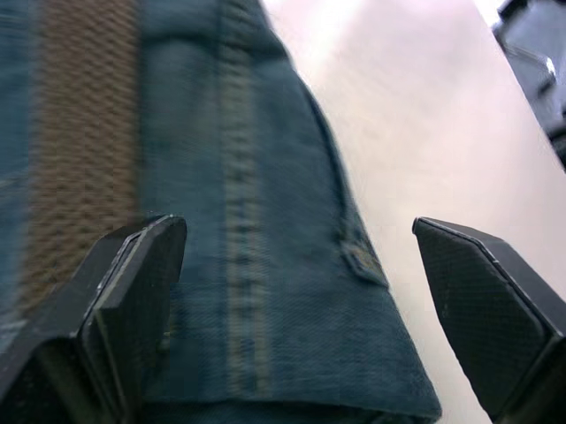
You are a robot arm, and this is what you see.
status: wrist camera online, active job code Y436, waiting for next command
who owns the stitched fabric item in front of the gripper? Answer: i can't tell who owns it from the photo.
How far is the spot at pixel (80, 133) from the spot at pixel (409, 96) in cm? Number only. Answer: 19.0
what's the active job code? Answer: Y436
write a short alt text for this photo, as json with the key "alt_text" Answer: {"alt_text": "blue denim item with a brown textured strip on a pale surface, seen between two dark gripper fingers"}
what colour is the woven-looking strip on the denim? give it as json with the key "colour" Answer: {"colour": "brown"}
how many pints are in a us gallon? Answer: 8 pints
